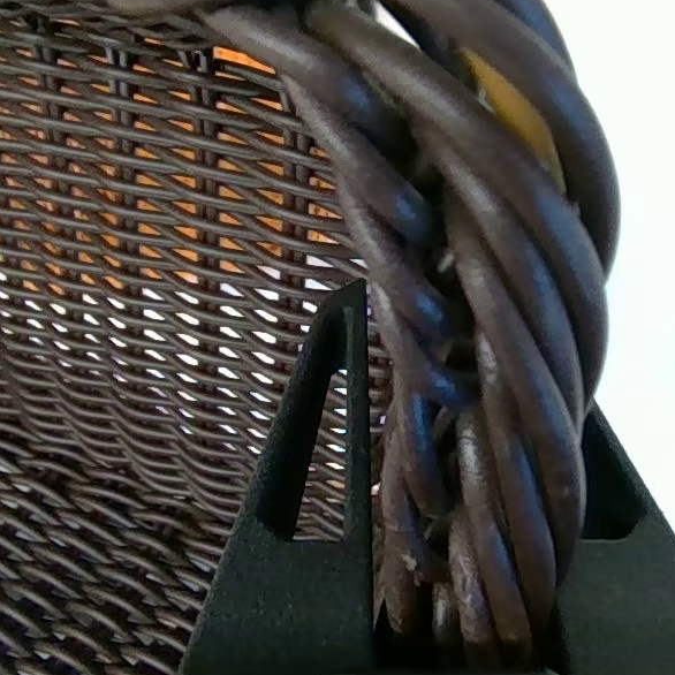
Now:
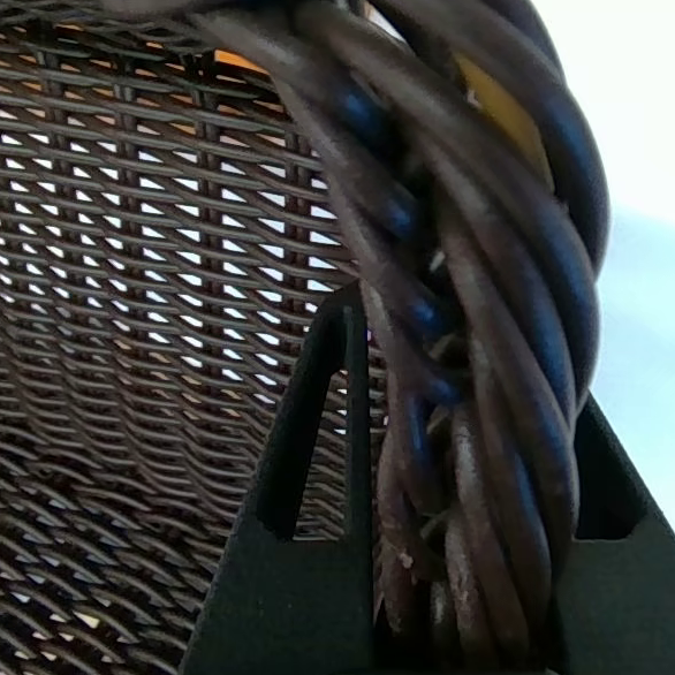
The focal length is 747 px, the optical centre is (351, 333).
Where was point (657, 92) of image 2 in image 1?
out of view
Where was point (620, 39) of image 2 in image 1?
[633, 91]
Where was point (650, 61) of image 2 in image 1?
[665, 101]
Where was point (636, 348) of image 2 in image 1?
out of view
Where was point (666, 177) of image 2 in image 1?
out of view
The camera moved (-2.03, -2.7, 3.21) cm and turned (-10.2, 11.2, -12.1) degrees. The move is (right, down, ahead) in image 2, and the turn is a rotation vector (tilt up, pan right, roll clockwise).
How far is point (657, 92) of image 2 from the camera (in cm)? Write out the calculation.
Match in image 1: out of view, so can't triangulate
Depth by eye ≈ 29.7 cm
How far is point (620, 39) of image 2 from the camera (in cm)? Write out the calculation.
Match in image 1: (633, 91)
Lens distortion: small
Corrected for the turn = (633, 91) rotated by (10.2, -11.2, 12.1) degrees = (547, 6)
Shift in x = 547 - 620 = -73 px
Pixels from centre = 547 - 351 = 196 px
Depth = (focal length × move right - pixels from centre × move ahead) / shift = (747 × (-2.03) - 196 × 3.21) / (-73) = (-1516.41 - 629.16) / (-73) = -2145.57 / (-73) = 29.4 cm
